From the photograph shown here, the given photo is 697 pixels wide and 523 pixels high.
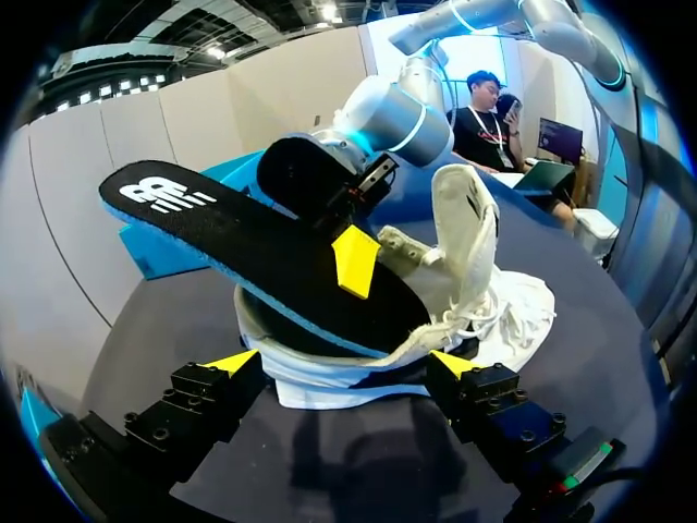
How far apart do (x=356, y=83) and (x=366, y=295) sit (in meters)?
2.277

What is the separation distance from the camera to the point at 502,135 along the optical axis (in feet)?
3.222

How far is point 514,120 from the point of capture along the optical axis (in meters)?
0.877

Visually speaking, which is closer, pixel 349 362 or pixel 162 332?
pixel 349 362

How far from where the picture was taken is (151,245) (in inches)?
13.41

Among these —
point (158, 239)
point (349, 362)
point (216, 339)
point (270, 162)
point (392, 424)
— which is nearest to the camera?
point (349, 362)

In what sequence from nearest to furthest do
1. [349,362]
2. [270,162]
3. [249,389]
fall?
[249,389] → [349,362] → [270,162]

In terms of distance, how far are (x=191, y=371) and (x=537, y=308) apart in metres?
0.230

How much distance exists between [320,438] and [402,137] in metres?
0.353

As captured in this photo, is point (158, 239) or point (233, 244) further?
point (158, 239)

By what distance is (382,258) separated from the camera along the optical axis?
0.535ft

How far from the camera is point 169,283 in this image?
1.216 feet

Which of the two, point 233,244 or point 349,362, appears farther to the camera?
point 349,362

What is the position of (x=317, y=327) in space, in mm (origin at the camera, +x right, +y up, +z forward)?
(-13, -26, 98)

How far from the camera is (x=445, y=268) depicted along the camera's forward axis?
0.153 meters

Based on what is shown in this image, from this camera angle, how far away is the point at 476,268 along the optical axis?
3.97 inches

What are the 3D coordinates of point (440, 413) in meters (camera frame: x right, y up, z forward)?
(0.080, -0.124, 0.154)

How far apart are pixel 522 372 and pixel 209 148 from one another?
274.0 centimetres

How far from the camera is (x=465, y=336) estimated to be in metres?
0.131

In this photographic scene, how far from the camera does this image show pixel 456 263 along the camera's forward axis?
5.69 inches

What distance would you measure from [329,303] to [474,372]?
73 millimetres

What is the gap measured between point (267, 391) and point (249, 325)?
10.5 centimetres

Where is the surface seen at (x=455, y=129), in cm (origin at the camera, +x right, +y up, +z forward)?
(65.6, 82.6, 108.8)
